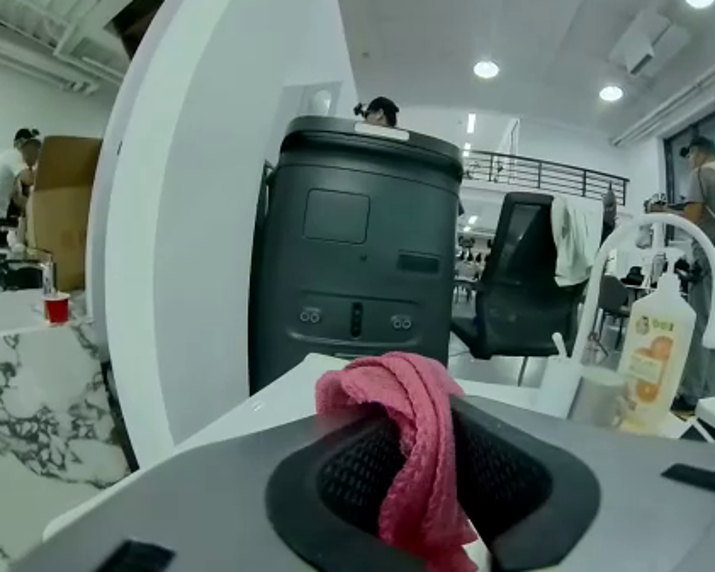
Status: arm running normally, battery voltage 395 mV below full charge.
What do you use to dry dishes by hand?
A dish towel
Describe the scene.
A gripper holds a pink textured cloth in the foreground, with a large dark machine-like object behind it. To the right are a bottle with orange fruit on its label, a white curved faucet and a black chair with a pale cloth over it. Several people are in the bright indoor space, and a red cup and a cardboard box are on the left.
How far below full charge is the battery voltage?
395 mV
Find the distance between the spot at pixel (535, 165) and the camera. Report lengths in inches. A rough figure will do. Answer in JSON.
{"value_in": 173}
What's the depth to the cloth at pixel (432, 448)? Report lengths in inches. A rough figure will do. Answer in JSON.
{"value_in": 3}
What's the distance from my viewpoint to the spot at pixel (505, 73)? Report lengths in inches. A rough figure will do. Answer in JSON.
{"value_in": 145}
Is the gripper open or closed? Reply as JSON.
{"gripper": "closed"}
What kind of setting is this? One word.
Workspace
